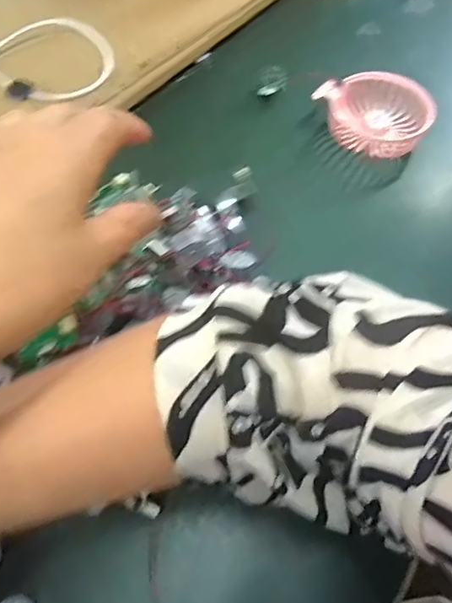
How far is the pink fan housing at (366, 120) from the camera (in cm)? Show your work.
Opposite edges: (312, 100), (434, 100)
Real size ≈ 11.3 cm
Apparent size = 434 − 312 = 122 px
Focal length ≈ 490 px
Depth = focal length × real size / apparent size = 490 × 11.3 / 122 = 45.4 cm
